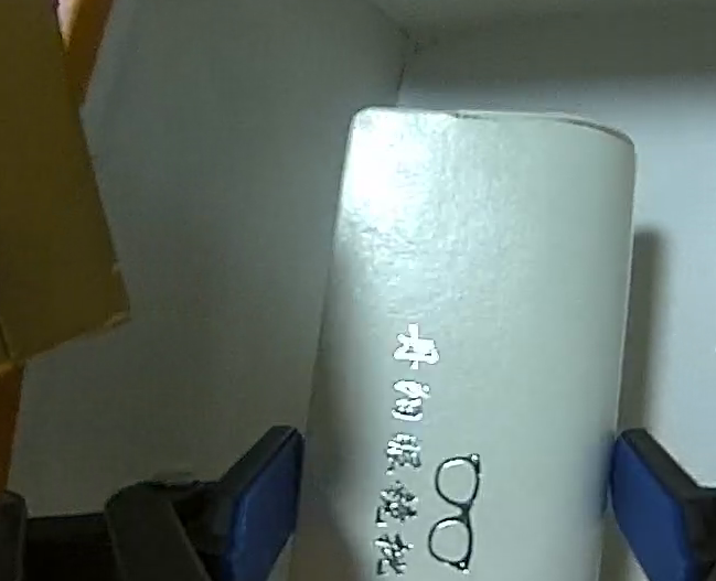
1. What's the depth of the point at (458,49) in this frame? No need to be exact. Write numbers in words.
two hundred forty-two millimetres
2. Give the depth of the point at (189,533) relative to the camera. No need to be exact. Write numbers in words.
ninety-six millimetres
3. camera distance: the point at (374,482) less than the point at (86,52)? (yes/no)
yes
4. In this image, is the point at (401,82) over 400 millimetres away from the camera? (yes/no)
no
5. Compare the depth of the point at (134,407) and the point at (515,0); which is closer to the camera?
the point at (134,407)
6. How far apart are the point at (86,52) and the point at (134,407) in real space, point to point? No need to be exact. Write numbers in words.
seventy-five millimetres
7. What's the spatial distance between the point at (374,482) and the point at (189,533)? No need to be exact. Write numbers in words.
forty millimetres
